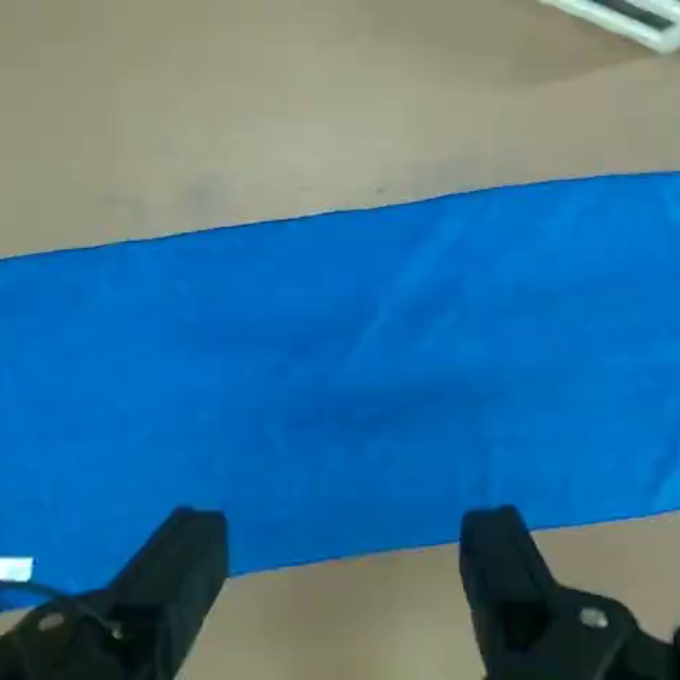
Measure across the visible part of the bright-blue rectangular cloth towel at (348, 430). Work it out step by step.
Actual size ≈ 33.9 cm
Edge pixels: (318, 216), (366, 553)
Size in the image = √((366 − 318)² + (553 − 216)²) = 340 px
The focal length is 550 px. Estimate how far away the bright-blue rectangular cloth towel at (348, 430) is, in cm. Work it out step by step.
Distance from the camera = focal length × actual size ÷ size in the image = 550 × 33.9 ÷ 340 = 54.8 cm
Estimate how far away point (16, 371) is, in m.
0.506
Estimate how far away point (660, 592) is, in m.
0.593
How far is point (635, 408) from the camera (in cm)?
54.4
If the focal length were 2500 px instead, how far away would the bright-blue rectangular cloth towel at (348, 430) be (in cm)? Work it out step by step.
Distance from the camera = focal length × actual size ÷ size in the image = 2500 × 33.9 ÷ 340 = 249.3 cm
